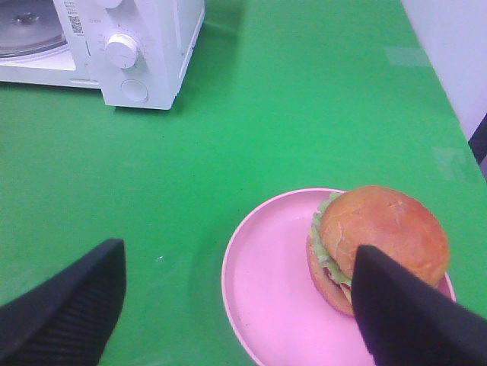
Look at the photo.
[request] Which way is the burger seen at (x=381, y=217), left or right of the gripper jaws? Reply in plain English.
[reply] Looks like right.
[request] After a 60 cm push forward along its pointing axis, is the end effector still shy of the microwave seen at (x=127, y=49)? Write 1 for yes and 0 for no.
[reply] 0
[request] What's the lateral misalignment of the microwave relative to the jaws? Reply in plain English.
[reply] Maybe 12.5 cm to the left.
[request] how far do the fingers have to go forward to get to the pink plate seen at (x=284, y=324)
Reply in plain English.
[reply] 17.5 cm more.
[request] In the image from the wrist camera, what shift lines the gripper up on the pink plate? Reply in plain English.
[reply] 4.1 cm to the right and 18.6 cm down should do it.
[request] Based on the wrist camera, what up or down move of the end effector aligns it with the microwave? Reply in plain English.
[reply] It's 4.4 cm up.
